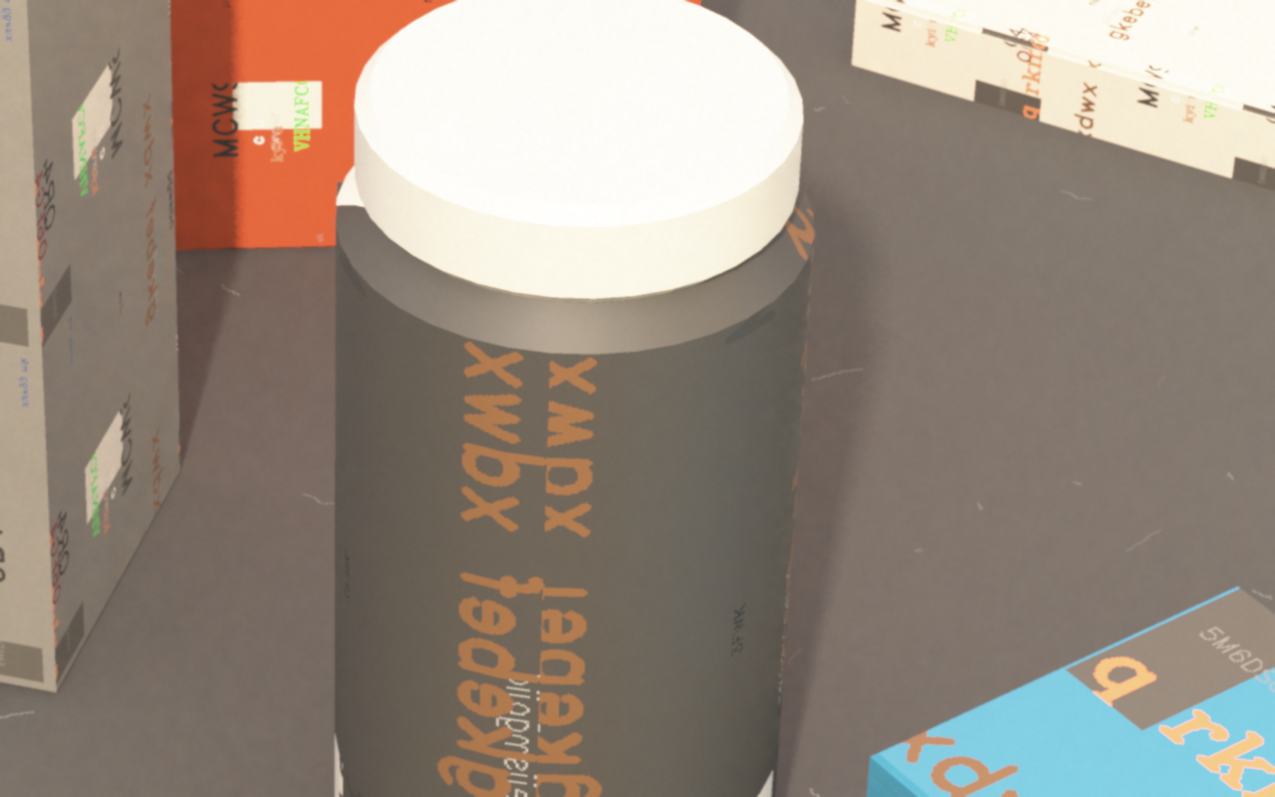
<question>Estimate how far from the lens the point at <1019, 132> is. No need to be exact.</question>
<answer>88 centimeters</answer>
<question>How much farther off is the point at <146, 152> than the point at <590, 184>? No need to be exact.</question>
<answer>12 centimeters</answer>
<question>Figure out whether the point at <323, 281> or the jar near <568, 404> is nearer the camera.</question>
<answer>the jar near <568, 404></answer>
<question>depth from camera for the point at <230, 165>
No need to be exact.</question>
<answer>83 centimeters</answer>
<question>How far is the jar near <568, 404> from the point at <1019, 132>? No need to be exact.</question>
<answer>27 centimeters</answer>
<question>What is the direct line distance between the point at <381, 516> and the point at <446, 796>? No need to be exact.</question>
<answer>4 centimeters</answer>
